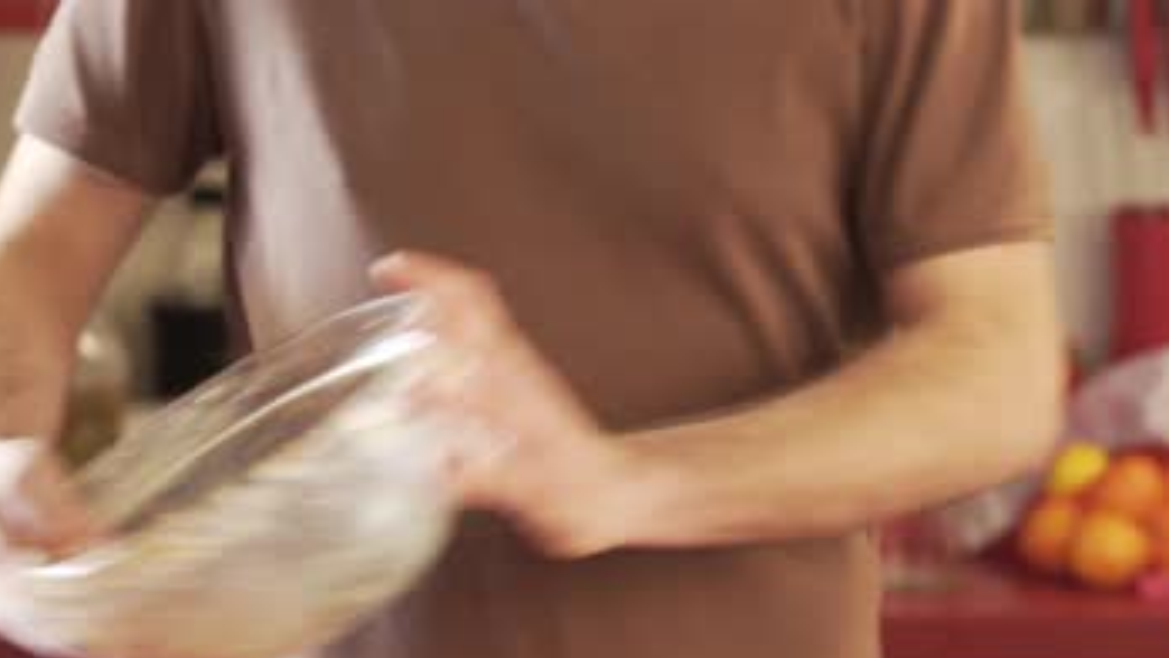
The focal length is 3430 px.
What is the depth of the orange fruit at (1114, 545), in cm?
276.0
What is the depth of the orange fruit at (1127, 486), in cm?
285.0
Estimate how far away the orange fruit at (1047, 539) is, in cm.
282.0
